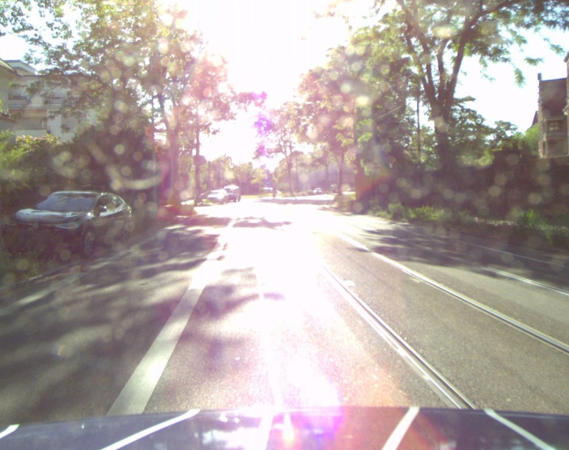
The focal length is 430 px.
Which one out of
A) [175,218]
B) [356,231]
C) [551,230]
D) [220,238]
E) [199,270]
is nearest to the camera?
[199,270]

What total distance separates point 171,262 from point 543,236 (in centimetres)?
935

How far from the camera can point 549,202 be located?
15238mm

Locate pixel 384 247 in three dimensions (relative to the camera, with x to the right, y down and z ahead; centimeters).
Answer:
(276, 59, 1210)

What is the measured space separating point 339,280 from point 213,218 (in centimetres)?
1678

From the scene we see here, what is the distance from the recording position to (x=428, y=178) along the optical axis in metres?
25.3

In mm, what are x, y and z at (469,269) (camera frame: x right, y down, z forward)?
(3744, 887, 8962)

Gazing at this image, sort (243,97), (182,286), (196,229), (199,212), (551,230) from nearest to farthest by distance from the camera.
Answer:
1. (182,286)
2. (551,230)
3. (196,229)
4. (199,212)
5. (243,97)

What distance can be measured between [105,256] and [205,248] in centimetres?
270

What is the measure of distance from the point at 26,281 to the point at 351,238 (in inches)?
364

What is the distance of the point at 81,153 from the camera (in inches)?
1038

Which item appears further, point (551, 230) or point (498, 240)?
point (498, 240)

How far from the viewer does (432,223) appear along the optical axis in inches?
643

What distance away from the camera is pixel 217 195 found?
43105 millimetres

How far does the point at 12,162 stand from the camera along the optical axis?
17638mm

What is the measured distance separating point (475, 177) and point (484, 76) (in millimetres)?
4520

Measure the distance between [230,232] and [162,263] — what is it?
6398mm

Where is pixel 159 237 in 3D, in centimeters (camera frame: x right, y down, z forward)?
(-461, 42, 1554)

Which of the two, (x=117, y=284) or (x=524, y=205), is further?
(x=524, y=205)

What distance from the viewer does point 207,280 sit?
802 centimetres

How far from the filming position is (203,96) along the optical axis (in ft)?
105

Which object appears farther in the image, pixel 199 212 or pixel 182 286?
pixel 199 212

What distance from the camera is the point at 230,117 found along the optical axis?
123 feet
